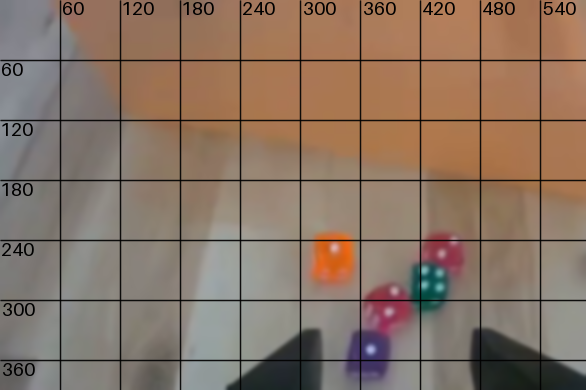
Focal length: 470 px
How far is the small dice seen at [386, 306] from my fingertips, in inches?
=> Distance is 2.0 in.
